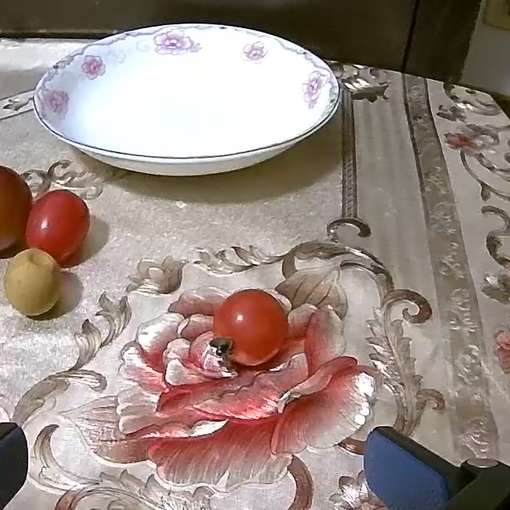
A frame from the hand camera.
### Do you know how wide the bright red fruit at pixel [249, 316] is? Round it.
~2 cm

### Estimate the camera's range to the bright red fruit at pixel [249, 316]. Round it.
~21 cm

### For the small tan fruit at pixel [33, 275] and the white floral plate, whose distance to the camera is larger?
the white floral plate

